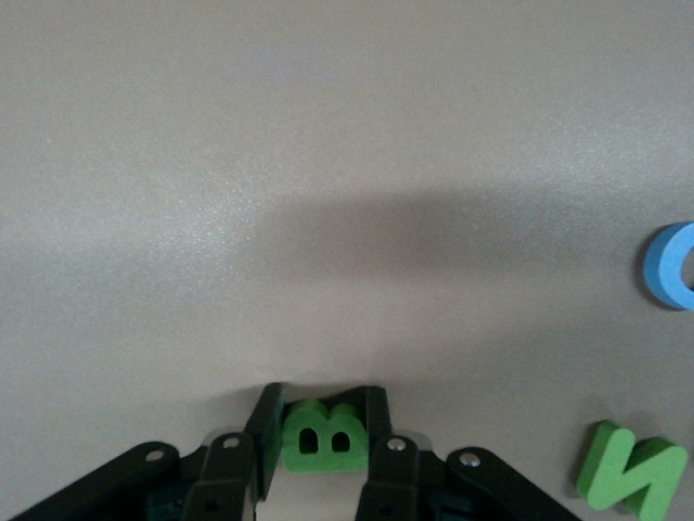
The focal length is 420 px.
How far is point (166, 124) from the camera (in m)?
0.147
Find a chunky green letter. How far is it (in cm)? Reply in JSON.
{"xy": [321, 442], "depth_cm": 14.4}
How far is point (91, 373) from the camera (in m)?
0.154
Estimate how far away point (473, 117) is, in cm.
14.7
